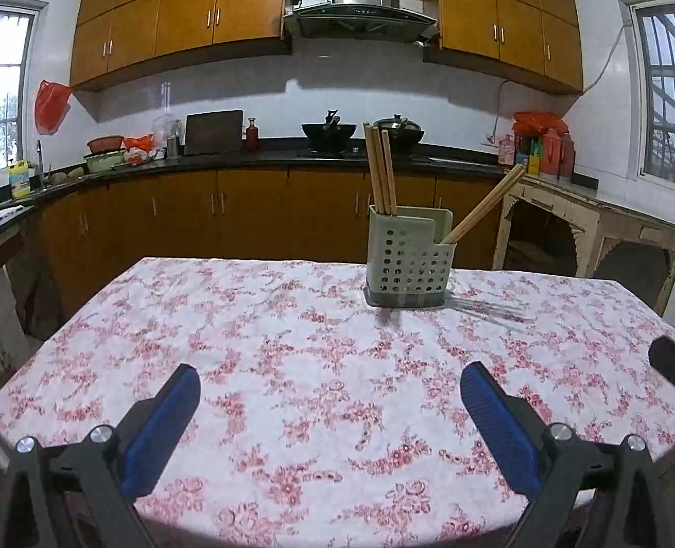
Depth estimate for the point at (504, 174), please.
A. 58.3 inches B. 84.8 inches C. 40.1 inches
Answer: A.
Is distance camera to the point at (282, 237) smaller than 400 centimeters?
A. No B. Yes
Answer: B.
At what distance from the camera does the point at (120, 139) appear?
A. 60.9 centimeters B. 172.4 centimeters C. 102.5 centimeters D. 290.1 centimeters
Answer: B.
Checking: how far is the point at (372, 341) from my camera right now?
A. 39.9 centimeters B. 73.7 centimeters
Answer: A.
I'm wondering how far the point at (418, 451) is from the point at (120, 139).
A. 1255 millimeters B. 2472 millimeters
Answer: B.
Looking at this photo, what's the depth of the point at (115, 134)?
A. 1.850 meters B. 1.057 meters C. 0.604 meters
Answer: A.
